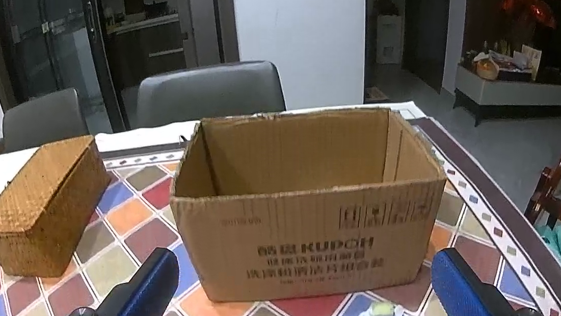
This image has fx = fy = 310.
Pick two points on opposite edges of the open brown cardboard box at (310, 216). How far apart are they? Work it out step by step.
True size ≈ 20.0 cm
Edges: (301, 112), (317, 296)
Size in pixels = √((317 − 301)² + (296 − 112)²) = 185 px
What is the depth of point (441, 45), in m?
2.519
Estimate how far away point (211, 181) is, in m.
0.369
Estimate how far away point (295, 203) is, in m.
0.232
